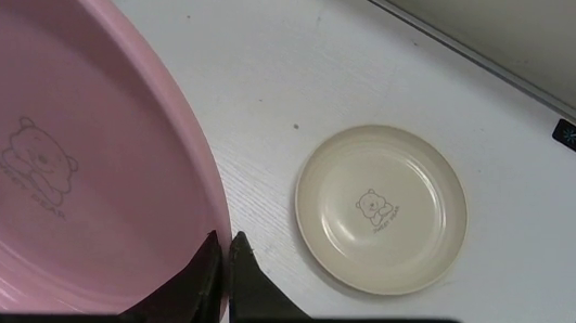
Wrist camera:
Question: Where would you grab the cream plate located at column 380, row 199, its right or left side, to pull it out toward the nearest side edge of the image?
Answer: right

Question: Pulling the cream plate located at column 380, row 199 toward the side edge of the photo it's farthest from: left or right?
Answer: left

